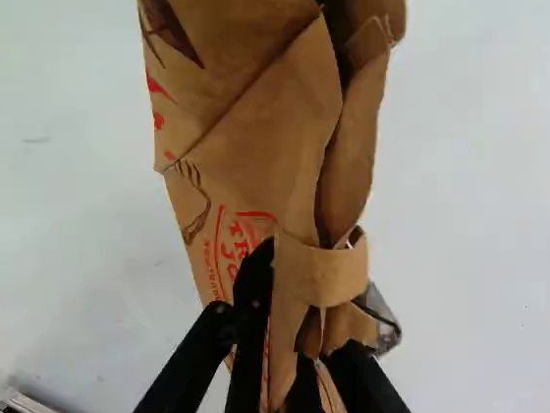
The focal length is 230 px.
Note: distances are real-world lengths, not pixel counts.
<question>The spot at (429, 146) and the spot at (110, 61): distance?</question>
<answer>approx. 89.6 centimeters</answer>
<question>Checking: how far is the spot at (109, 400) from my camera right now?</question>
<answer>approx. 56.9 centimeters</answer>
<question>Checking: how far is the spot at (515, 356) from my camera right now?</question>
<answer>approx. 90.3 centimeters</answer>
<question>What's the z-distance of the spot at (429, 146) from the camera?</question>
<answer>approx. 74.5 centimeters</answer>
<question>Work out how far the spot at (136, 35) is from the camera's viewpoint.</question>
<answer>approx. 54.4 centimeters</answer>
